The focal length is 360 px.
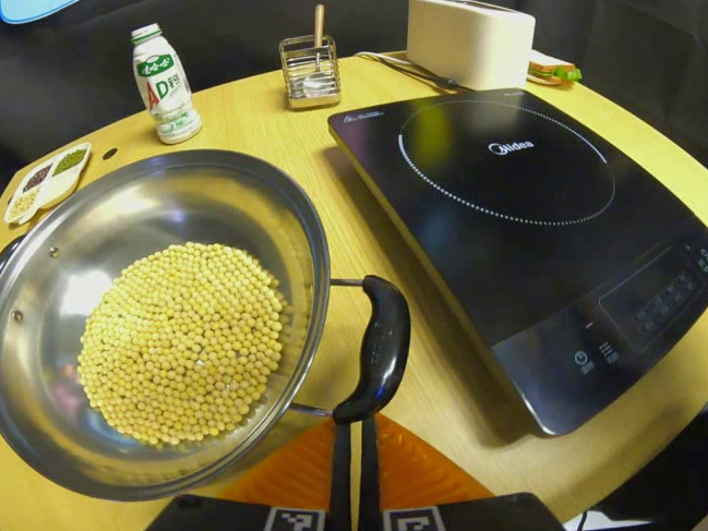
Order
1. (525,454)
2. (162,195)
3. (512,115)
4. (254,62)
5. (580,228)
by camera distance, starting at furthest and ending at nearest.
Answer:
(254,62) > (512,115) > (162,195) > (580,228) > (525,454)

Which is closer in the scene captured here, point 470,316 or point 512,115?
point 470,316

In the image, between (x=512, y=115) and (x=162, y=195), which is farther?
(x=512, y=115)

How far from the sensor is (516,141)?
27.5 cm

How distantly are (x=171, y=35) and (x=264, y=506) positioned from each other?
803mm

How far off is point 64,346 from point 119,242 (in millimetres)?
116

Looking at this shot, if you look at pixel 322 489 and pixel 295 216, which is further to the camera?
pixel 295 216

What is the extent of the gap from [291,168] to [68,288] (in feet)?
0.87

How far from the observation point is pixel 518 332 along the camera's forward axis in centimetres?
17.2

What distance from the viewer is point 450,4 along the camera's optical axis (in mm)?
345

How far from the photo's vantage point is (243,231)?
260mm

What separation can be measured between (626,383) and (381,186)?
224 millimetres

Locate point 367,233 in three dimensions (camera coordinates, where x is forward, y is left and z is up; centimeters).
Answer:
(29.0, -1.1, 3.0)

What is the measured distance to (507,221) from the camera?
21.9cm

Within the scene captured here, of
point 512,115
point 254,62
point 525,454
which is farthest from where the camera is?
point 254,62

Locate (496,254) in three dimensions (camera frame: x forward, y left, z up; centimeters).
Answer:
(20.4, -8.9, 0.7)

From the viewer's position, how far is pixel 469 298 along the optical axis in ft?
0.62

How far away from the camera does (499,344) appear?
170mm

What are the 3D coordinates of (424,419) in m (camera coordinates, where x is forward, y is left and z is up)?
(0.191, -0.043, -0.107)

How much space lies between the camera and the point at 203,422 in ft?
0.59

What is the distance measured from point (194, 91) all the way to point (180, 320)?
2.117 ft

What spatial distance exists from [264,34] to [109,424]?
0.80 metres

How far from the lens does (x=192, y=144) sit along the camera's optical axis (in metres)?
0.42
